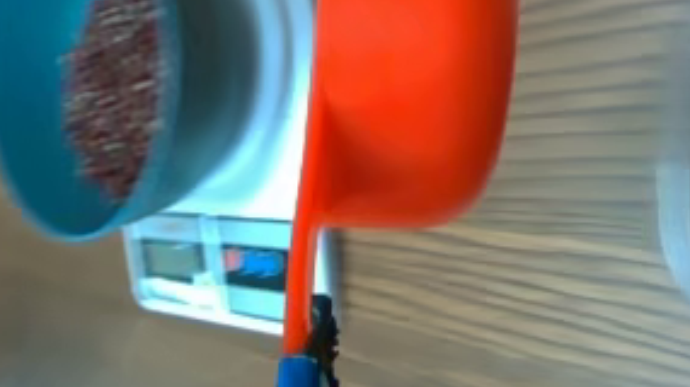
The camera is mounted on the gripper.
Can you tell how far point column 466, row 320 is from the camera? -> 358 millimeters
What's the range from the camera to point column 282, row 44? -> 372 millimeters
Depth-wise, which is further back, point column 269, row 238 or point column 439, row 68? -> Point column 269, row 238
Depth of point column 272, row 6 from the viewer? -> 371 millimeters
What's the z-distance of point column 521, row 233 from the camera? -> 339 millimeters
